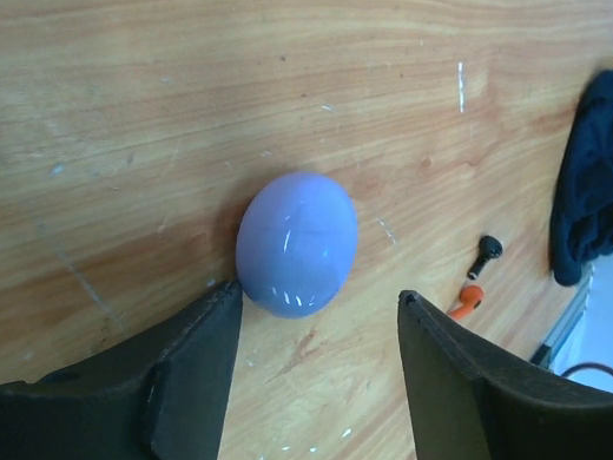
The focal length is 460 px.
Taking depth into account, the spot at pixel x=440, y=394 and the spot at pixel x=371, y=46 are 13.6 cm apart.
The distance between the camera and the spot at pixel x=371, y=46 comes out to 17.9 cm.
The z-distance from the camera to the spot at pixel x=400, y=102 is 20.1 cm.
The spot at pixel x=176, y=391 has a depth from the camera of 8.9 cm.
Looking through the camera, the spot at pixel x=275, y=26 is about 14.3 cm away.
